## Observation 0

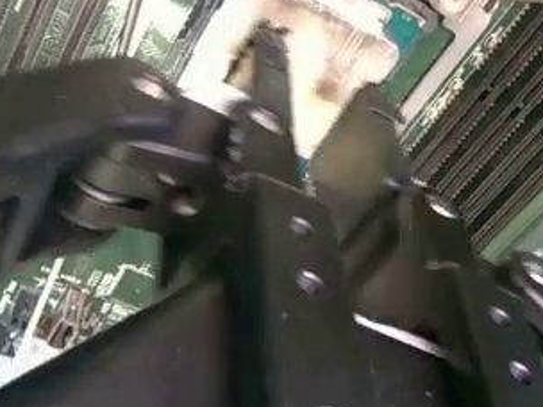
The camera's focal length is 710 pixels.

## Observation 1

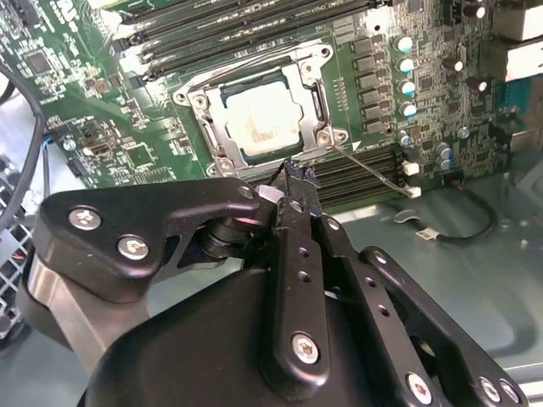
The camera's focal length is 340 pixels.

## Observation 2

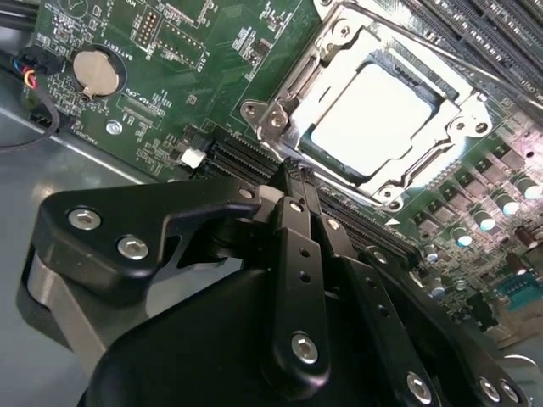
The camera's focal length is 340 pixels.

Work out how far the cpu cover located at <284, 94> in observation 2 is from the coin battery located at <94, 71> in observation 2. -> About 8.4 centimetres.
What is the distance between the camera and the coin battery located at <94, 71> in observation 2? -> About 14.6 centimetres.
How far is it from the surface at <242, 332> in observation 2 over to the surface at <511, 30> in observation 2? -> About 15.3 centimetres.
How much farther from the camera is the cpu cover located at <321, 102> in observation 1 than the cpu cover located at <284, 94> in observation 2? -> 6.7 centimetres.
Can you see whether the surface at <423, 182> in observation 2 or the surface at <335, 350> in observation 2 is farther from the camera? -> The surface at <423, 182> in observation 2.
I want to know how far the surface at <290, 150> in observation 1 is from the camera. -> About 23.1 centimetres.
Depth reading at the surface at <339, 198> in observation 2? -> About 18.6 centimetres.
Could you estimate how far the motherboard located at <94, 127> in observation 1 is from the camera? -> About 22.4 centimetres.
